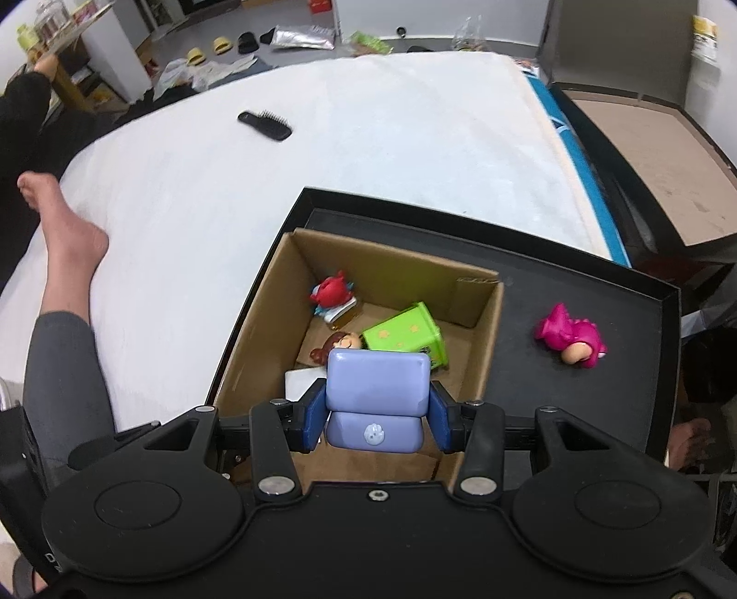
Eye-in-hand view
sensor-to-pixel (x=188, y=268) distance (centimeters) ... 36.5
range to pixel (x=627, y=102) (centimeters) ... 46.0
spatial distance pixel (x=615, y=168) to pixel (x=188, y=268) (centimeters) ... 58.5
further back: pixel (x=514, y=38) or pixel (x=600, y=132) ... pixel (x=514, y=38)
camera depth of pixel (x=218, y=207) (centimeters) ... 39.7
distance from camera to pixel (x=615, y=168) (centimeters) ... 37.7
pixel (x=111, y=217) depth (from camera) (centimeters) ... 42.3
